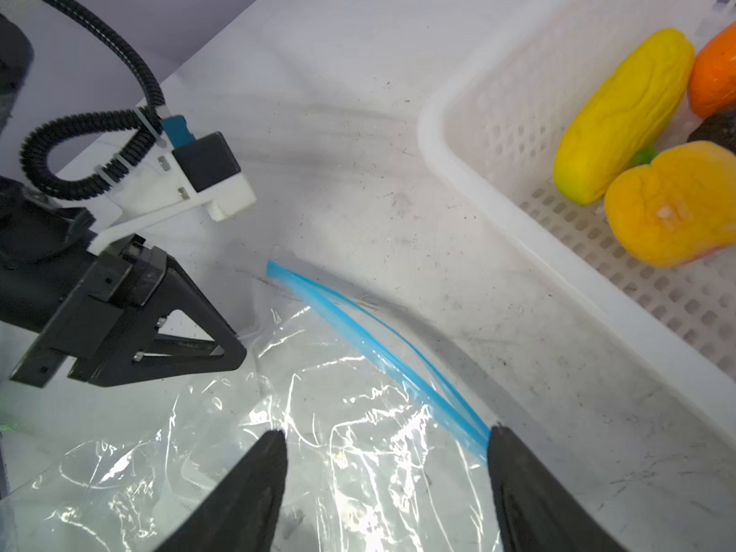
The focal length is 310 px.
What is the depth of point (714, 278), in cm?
19.4
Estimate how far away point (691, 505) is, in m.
0.163
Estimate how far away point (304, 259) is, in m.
0.274
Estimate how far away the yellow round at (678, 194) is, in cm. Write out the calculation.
Physical size: about 5.7 cm
Opposite edges: (661, 153), (704, 256)
Size in pixels = sqrt((704 - 661)^2 + (256 - 153)^2) = 112 px
Distance from the camera = focal length * physical size / size in pixels = 310 * 5.7 / 112 = 15.8 cm
